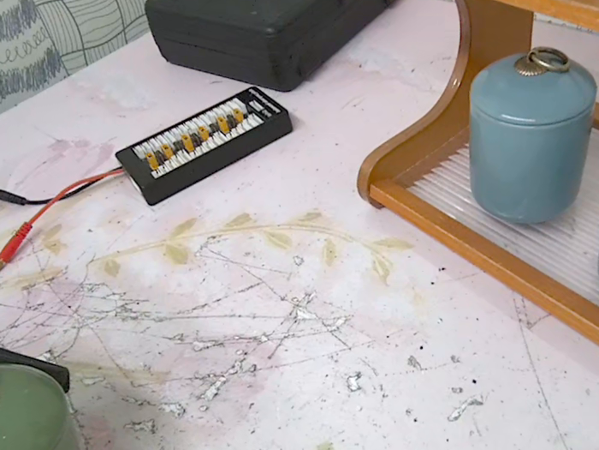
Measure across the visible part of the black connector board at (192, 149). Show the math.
Physical span ≈ 14.0 cm
Opposite edges: (133, 179), (280, 105)
Span in the image = √((280 − 133)² + (179 − 105)²) = 165 px
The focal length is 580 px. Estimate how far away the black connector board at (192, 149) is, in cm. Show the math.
Distance from the camera = focal length × physical span ÷ span in the image = 580 × 14.0 ÷ 165 = 49.2 cm
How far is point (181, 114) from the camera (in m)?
0.566
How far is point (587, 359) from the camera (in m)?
0.334
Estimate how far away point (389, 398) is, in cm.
33.3
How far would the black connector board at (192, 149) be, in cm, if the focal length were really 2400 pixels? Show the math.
Distance from the camera = focal length × physical span ÷ span in the image = 2400 × 14.0 ÷ 165 = 203.6 cm
